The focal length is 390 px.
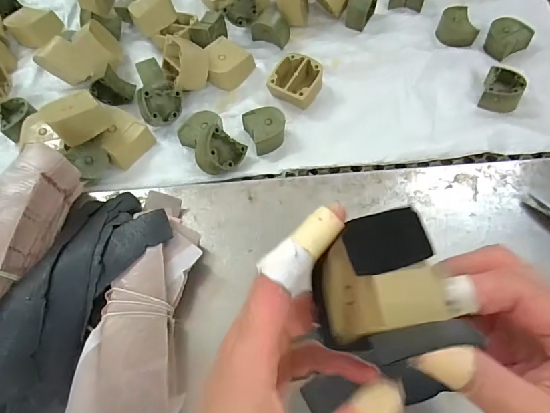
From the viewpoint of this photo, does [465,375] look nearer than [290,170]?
Yes

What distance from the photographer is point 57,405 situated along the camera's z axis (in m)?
0.284

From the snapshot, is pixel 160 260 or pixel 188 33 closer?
pixel 160 260

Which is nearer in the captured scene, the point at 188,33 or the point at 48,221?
the point at 48,221

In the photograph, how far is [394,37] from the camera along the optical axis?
0.505 meters

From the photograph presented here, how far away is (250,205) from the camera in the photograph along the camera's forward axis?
0.379m

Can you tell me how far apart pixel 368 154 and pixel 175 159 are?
211mm

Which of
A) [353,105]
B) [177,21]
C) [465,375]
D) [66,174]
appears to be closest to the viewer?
[465,375]

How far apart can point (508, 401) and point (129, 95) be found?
18.05 inches

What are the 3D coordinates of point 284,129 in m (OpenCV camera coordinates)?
(0.010, -0.085, 0.433)

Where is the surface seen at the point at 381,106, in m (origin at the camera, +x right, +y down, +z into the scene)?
(0.123, -0.115, 0.453)

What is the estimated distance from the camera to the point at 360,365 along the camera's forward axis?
20.7 cm

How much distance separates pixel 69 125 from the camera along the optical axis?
38.0 cm

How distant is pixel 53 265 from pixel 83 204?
10.4 cm

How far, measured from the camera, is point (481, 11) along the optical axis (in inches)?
20.64

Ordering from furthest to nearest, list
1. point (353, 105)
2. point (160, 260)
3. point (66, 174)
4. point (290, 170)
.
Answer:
point (353, 105) > point (290, 170) > point (66, 174) > point (160, 260)

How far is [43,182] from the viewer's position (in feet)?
1.052

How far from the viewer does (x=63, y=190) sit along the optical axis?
0.353 meters

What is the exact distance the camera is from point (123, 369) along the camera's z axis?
275 millimetres

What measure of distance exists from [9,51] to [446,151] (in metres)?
0.569

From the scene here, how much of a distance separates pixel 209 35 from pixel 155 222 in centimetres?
26.4

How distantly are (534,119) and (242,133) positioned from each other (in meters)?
0.323

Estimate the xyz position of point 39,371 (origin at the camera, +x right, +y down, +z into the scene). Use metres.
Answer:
(-0.171, 0.119, 0.281)
